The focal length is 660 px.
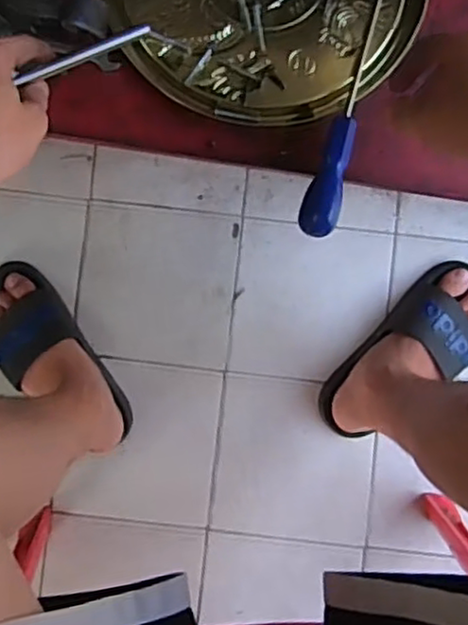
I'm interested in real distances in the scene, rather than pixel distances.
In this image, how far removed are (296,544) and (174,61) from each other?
0.607 m

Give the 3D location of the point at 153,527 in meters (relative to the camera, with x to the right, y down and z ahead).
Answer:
(-0.103, 0.271, 0.861)

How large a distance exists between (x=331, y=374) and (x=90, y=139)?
1.526 ft

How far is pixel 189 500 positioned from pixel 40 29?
587 millimetres

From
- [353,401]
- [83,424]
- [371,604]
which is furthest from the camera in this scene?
[353,401]

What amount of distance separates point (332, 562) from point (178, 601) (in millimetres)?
445

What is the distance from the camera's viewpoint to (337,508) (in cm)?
85.8

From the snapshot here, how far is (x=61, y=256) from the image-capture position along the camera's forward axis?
841 mm

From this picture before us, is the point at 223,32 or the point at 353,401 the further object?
the point at 353,401

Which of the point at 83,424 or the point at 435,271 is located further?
the point at 435,271

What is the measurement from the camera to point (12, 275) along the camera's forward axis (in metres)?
0.819

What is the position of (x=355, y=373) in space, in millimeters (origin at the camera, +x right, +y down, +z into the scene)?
(143, 70, 799)

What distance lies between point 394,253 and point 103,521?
50.5cm

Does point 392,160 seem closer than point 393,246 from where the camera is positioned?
Yes

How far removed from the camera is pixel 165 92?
0.516 meters

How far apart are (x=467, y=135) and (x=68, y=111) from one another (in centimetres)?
30.5

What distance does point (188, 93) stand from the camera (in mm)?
517

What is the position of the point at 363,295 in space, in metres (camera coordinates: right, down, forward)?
(0.166, -0.023, 0.861)

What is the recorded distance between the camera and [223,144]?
1.717 feet

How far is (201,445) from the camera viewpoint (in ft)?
2.806

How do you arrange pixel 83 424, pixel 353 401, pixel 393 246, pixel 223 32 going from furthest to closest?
pixel 393 246, pixel 353 401, pixel 83 424, pixel 223 32

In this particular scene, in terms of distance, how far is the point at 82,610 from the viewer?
403 mm

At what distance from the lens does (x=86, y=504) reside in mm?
850
